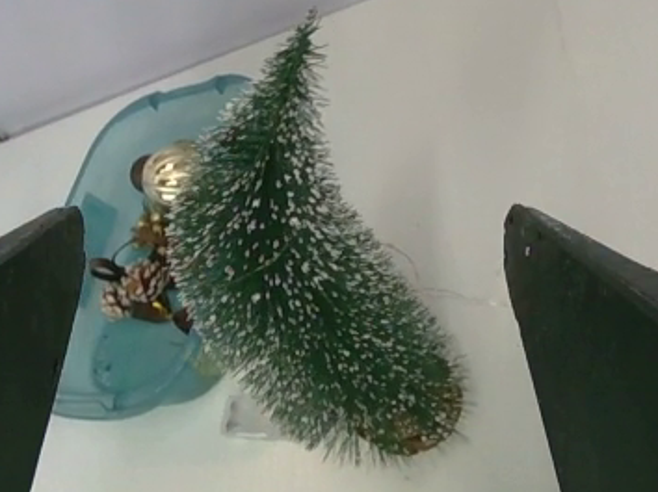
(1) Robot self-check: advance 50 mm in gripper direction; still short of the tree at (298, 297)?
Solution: Yes.
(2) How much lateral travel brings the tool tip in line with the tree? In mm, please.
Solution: Should be 2 mm to the right.
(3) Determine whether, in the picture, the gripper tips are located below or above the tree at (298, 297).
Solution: The gripper tips appear above the tree at (298, 297) in the picture.
